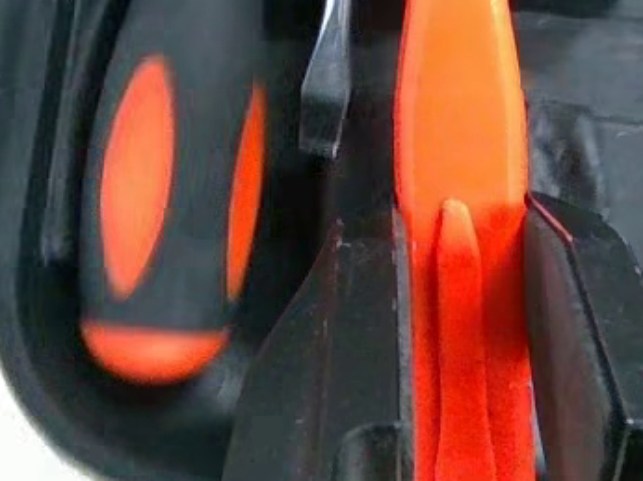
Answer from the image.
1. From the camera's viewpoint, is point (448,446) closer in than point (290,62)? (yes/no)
yes
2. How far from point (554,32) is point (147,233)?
7.7 cm
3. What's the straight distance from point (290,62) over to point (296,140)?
1.3 cm
